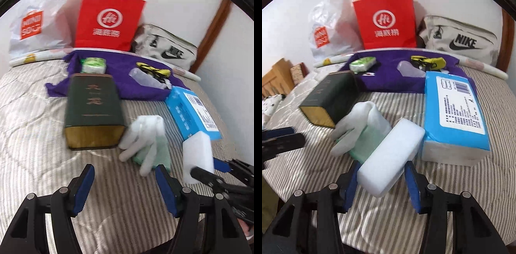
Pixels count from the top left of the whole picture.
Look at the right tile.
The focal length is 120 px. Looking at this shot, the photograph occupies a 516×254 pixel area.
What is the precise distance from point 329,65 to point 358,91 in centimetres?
34.5

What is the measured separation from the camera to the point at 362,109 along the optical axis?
0.185 m

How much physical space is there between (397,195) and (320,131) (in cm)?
19.2

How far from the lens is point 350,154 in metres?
0.181

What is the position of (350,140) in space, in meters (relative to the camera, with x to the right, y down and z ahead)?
(-0.057, 0.021, 0.173)

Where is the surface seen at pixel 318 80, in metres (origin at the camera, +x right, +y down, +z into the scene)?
(-0.262, -0.179, 0.375)

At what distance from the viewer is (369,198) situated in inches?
5.52

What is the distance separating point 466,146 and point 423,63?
24.0 centimetres

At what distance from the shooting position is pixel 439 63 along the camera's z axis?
0.852 ft

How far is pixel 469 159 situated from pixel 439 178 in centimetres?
4.9

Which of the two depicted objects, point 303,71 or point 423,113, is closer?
point 423,113

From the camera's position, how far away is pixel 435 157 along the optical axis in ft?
0.481

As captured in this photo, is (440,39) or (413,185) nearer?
(413,185)

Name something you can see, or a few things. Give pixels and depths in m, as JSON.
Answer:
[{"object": "green cloth", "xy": [368, 140], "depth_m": 0.182}, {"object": "blue tissue pack", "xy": [456, 111], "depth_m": 0.136}, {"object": "white sponge block", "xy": [392, 154], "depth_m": 0.106}]

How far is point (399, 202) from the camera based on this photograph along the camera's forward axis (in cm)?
13.4

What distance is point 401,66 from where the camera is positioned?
0.299m

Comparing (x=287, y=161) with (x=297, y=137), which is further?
(x=287, y=161)

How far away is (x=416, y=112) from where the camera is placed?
0.223 meters
